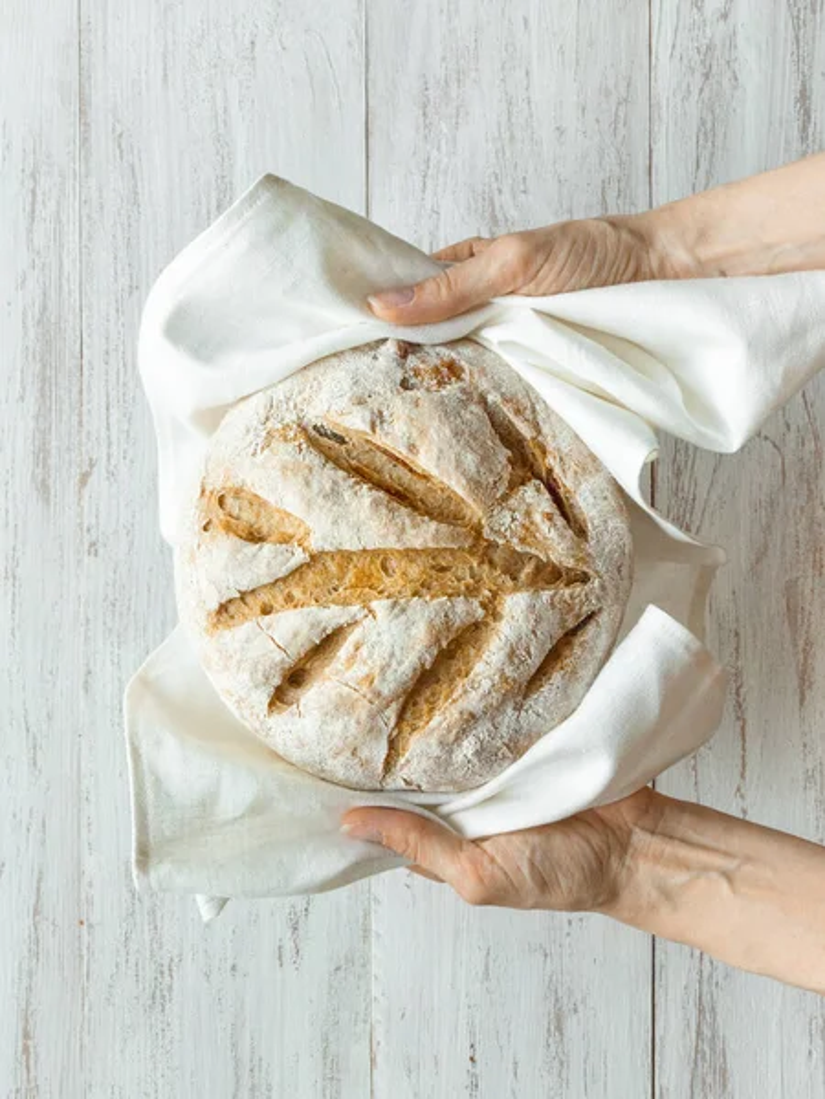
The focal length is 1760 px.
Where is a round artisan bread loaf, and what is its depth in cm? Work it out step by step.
Position in the image: (404, 568)
Edge pixels: (349, 352), (459, 788)
Apparent size = sqrt((459 - 349)^2 + (788 - 352)^2) = 450 px
Actual size: about 21.5 cm
Distance from the camera = focal length * actual size / apparent size = 1760 * 21.5 / 450 = 84.1 cm
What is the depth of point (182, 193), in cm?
104.6
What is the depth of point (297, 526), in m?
0.832
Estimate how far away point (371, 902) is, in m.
1.062
